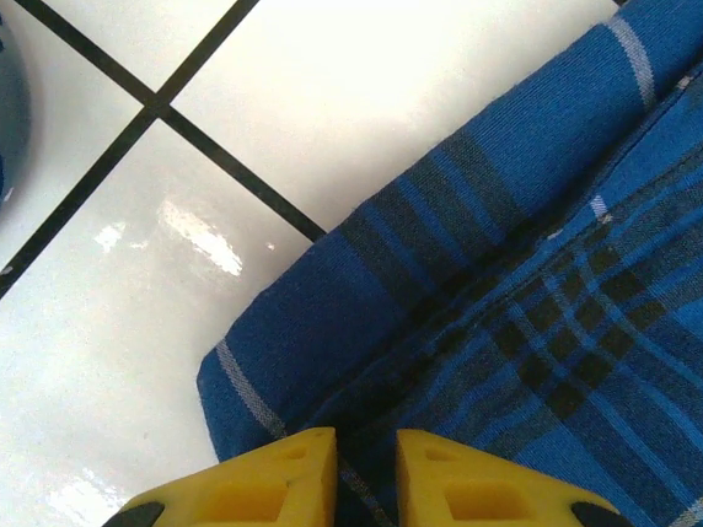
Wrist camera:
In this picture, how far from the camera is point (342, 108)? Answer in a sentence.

Its depth is about 12.0 cm.

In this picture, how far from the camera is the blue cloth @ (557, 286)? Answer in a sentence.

Its depth is about 11.1 cm.

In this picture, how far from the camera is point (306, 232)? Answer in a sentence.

Its depth is about 11.8 cm.

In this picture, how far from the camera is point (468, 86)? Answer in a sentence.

Its depth is about 12.3 cm.

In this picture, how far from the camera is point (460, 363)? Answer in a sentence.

Its depth is about 10.7 cm.

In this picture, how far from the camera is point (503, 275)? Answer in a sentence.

Its depth is about 10.6 cm.

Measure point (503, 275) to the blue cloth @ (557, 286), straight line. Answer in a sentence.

I'd say 1.5 cm.

